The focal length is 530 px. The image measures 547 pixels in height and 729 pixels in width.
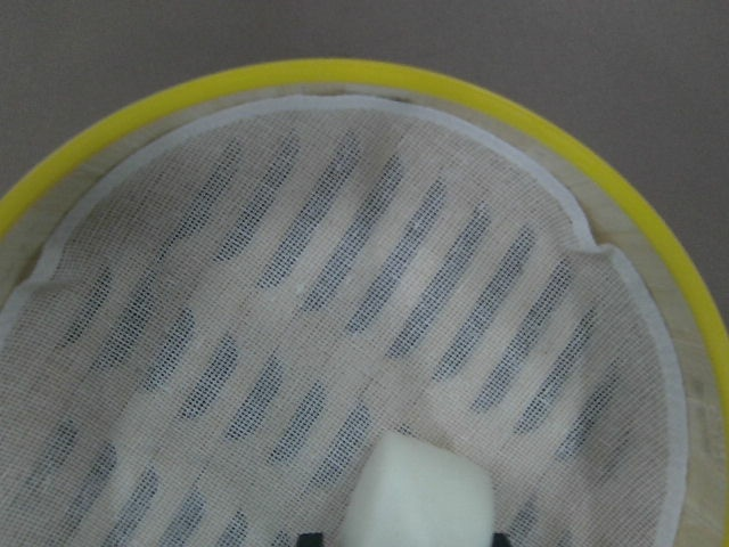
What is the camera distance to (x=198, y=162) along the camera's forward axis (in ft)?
0.510

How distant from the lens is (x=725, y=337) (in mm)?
133

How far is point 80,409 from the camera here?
0.165 meters

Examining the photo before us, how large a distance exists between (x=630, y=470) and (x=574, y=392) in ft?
0.092

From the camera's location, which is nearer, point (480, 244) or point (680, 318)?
point (680, 318)

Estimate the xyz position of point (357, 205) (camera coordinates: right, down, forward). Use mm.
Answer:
(-2, -22, 165)

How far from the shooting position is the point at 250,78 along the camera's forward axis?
12.8 cm

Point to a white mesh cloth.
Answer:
[342,285]

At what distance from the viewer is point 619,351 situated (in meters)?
0.165

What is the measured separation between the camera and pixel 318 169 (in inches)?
6.40

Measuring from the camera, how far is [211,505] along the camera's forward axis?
6.64 inches

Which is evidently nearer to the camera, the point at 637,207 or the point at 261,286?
the point at 637,207

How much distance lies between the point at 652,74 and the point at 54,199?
0.650 ft

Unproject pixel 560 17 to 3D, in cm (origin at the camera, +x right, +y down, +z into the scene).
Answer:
(7.0, -9.2, 18.9)

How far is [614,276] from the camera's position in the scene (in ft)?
0.516

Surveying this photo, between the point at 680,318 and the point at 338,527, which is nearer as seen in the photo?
the point at 680,318

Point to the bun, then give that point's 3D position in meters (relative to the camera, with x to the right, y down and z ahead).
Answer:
(415,496), at (0.014, 0.060, 0.144)

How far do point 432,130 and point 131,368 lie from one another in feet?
0.383

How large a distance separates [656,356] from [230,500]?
13.9 centimetres
